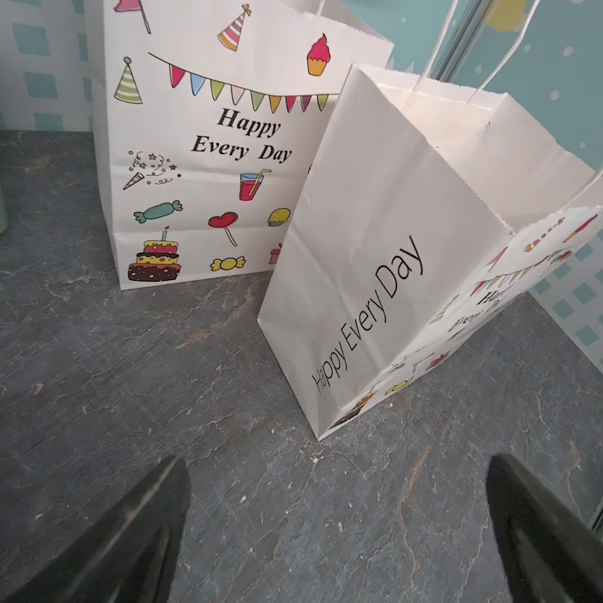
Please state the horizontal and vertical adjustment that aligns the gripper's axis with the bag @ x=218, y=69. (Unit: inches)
3.1 inches left; 4.0 inches up
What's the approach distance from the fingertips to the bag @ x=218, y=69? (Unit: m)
about 0.218 meters
